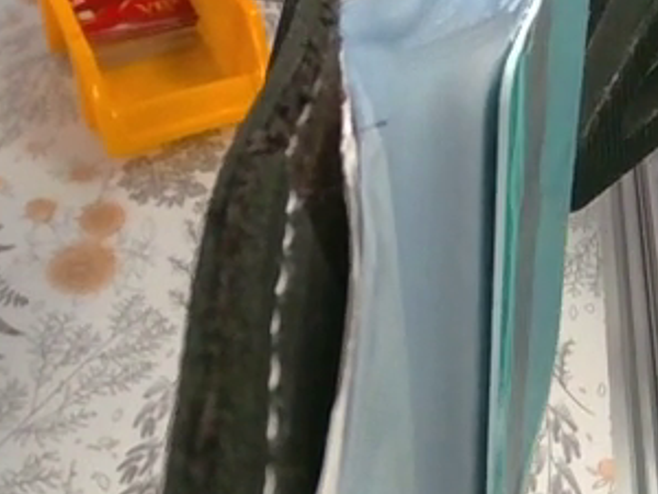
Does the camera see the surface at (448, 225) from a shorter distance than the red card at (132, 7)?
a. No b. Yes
b. Yes
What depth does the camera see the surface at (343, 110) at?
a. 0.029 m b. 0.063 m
b. 0.063 m
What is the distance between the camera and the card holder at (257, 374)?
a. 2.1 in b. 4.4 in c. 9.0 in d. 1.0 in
a. 2.1 in
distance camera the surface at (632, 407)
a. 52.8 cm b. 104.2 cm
a. 52.8 cm
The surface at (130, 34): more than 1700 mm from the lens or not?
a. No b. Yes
a. No
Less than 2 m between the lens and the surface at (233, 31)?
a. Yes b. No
a. Yes
